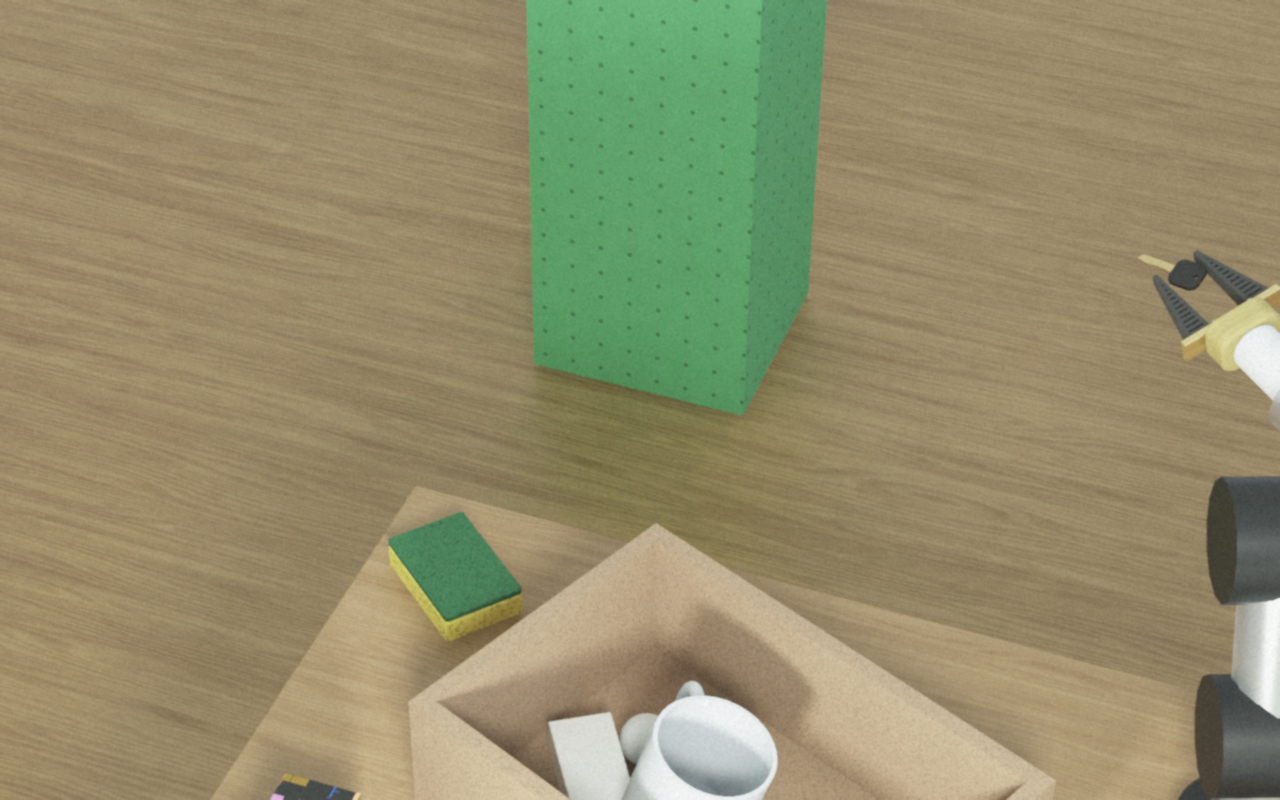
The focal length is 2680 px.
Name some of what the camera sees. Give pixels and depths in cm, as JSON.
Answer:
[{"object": "mug", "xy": [704, 752], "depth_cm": 196.0}]

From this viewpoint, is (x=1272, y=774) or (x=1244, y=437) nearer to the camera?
(x=1272, y=774)

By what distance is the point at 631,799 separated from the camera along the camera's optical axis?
6.283 ft

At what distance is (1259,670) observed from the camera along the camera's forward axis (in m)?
1.846

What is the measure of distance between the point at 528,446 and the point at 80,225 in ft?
2.596

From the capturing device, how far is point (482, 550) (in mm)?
2171

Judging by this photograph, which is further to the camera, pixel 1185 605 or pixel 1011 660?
pixel 1185 605

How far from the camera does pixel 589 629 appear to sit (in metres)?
2.033

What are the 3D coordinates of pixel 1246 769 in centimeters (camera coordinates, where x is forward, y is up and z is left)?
(184.8, -25.5, -41.8)

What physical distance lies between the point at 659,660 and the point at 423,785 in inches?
9.53

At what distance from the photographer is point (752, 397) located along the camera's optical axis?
3476 mm

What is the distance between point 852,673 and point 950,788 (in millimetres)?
108

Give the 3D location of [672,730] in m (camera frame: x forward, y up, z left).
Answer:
(1.934, -0.239, -0.023)

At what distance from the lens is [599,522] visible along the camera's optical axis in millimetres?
3298

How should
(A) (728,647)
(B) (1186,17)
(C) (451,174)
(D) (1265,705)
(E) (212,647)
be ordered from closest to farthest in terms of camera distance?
1. (D) (1265,705)
2. (A) (728,647)
3. (E) (212,647)
4. (C) (451,174)
5. (B) (1186,17)

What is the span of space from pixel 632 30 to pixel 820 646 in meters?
1.333

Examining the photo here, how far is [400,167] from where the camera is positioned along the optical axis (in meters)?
3.869

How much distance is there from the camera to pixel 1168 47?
4132mm
